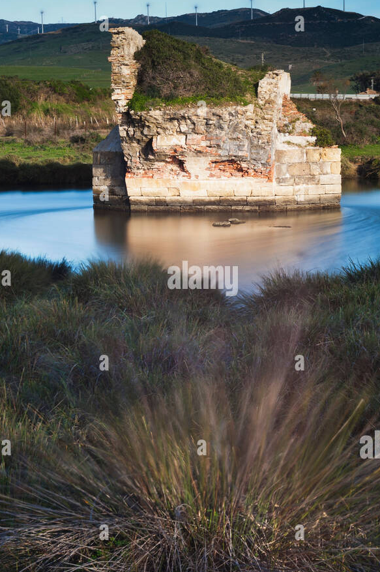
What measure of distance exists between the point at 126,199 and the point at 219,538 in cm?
2040

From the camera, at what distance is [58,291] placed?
8.49 meters

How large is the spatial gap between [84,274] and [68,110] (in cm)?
4098

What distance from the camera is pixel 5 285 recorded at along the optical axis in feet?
30.5

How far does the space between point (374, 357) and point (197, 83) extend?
16.7 meters

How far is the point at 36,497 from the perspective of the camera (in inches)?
124

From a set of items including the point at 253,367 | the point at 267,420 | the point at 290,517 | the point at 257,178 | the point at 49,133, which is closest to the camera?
the point at 290,517

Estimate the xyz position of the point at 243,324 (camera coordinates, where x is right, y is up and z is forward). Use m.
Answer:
(0.54, -0.39, 6.76)

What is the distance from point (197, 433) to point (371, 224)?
1715 centimetres

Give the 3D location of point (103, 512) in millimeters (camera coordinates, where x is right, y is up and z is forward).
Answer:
(-381, -995, 2956)

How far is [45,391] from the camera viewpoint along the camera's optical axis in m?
4.77

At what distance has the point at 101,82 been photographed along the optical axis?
76646mm

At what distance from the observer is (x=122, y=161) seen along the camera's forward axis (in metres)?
22.7

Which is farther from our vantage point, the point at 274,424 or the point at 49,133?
the point at 49,133

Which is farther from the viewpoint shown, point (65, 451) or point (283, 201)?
point (283, 201)

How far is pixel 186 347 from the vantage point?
538 centimetres

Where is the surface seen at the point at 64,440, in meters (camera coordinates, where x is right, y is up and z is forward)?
(-0.70, -0.86, 3.77)

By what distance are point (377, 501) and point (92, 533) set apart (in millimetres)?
1293

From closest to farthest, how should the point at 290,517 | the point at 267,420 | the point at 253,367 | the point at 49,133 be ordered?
the point at 290,517
the point at 267,420
the point at 253,367
the point at 49,133

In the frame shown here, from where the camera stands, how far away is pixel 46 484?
3.26m

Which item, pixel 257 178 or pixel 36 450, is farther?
pixel 257 178

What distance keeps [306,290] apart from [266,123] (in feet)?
42.6

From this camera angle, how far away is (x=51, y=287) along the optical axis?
9.38m
